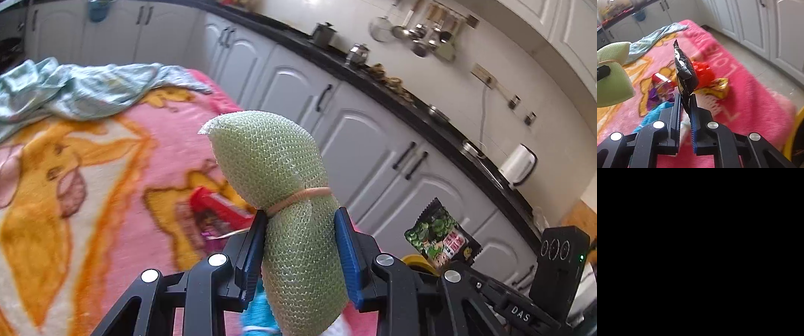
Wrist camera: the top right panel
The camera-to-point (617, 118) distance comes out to 33.9 centimeters.
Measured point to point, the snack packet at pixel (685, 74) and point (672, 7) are 176.0 centimeters apart.
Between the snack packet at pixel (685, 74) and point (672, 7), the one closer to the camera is the snack packet at pixel (685, 74).
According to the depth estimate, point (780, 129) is 20.7 centimeters from the camera.
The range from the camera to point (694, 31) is 57.9 centimeters.
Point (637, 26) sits 149.2 centimeters from the camera.
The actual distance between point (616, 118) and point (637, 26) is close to 152.2 centimeters.
